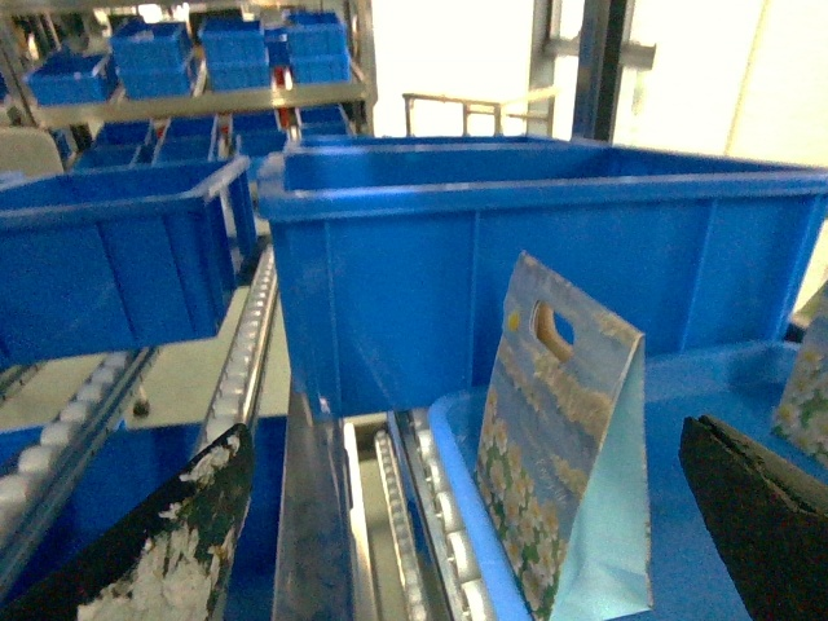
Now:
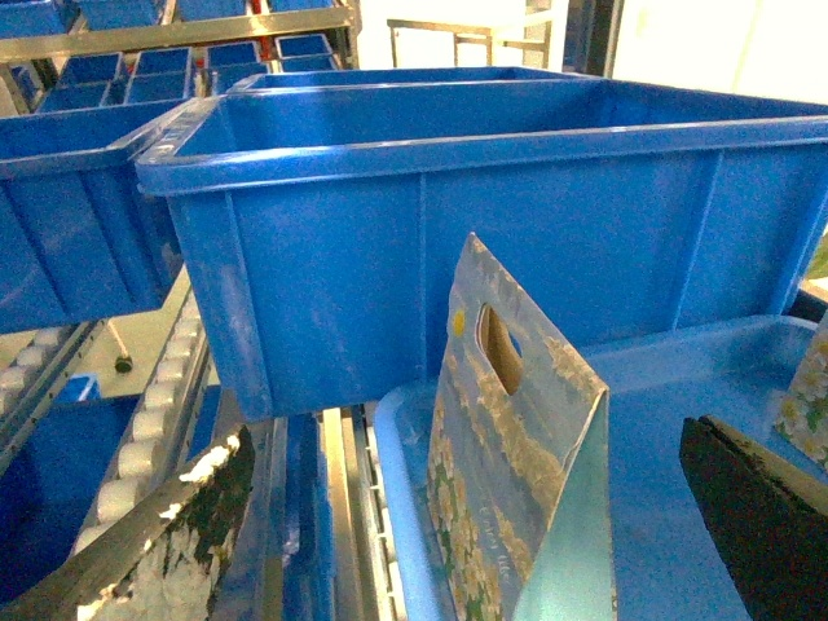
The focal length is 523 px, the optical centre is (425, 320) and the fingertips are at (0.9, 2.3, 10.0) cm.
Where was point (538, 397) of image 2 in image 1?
[588, 356]
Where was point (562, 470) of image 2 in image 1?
[610, 401]
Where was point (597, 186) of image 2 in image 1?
[614, 226]
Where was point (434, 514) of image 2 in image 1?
[485, 492]
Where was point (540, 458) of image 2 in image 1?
[591, 399]
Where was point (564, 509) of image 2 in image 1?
[612, 433]
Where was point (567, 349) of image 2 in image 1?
[610, 317]
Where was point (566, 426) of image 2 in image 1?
[611, 368]
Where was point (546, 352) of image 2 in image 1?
[594, 322]
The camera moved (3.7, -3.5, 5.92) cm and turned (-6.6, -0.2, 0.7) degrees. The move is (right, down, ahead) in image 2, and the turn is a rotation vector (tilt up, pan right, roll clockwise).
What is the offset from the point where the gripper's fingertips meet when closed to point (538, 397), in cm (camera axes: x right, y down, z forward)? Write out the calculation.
Same point in image 1: (588, 356)
Lens distortion: small
With the camera's turn undone = (588, 356) rotated by (6.6, 0.2, -0.7) degrees = (590, 294)
Shift in y = 294 - 397 = -103 px
Pixels from centre = 294 - 320 = -26 px
Depth = (focal length * move down - pixels from centre * move ahead) / shift = (523 * (-3.5) - (-26) * 5.92) / (-103) = (-1830.5 - (-153.92)) / (-103) = -1676.58 / (-103) = 16.3 cm
Right of the camera = (x - centre x) * depth / focal length = (538 - 425) * 16.3 / 523 = 3.5 cm
Down from the camera = (y - centre y) * depth / focal length = (397 - 320) * 16.3 / 523 = 2.4 cm
Offset = (right, down, depth) - fingertips = (3.5, 2.4, 16.3) - (0.9, 2.3, 10.0) = (2.6, 0.1, 6.3) cm
Between the fingers? no
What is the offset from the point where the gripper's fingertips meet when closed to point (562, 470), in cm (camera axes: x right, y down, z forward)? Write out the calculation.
Same point in image 1: (610, 401)
Lens distortion: small
With the camera's turn undone = (610, 401) rotated by (6.6, 0.2, -0.7) degrees = (611, 338)
Shift in y = 338 - 470 = -132 px
Pixels from centre = 338 - 320 = 18 px
Depth = (focal length * move down - pixels from centre * move ahead) / shift = (523 * (-3.5) - 18 * 5.92) / (-132) = (-1830.5 - 106.56) / (-132) = -1937.06 / (-132) = 14.7 cm
Right of the camera = (x - centre x) * depth / focal length = (562 - 425) * 14.7 / 523 = 3.9 cm
Down from the camera = (y - centre y) * depth / focal length = (470 - 320) * 14.7 / 523 = 4.2 cm
Offset = (right, down, depth) - fingertips = (3.9, 4.2, 14.7) - (0.9, 2.3, 10.0) = (3.0, 1.9, 4.7) cm
Between the fingers? no
